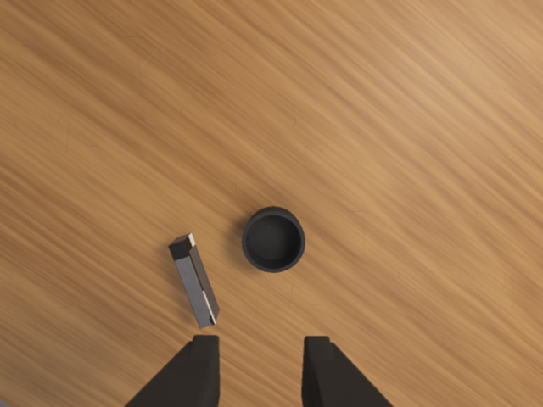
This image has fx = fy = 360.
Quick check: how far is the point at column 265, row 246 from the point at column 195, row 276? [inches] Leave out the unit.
1.7

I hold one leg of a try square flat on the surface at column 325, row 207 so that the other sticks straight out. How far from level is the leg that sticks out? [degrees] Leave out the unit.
90

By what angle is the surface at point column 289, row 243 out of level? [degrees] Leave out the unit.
0

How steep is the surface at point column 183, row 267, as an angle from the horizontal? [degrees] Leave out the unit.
0

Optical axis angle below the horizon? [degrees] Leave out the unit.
81

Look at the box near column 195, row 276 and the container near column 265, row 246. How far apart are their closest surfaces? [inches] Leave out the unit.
1.1

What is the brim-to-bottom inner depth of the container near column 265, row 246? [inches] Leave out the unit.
0.6

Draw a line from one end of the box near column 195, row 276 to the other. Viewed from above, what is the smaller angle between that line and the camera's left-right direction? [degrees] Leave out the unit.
72

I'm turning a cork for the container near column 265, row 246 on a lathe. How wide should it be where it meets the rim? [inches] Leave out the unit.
1.2

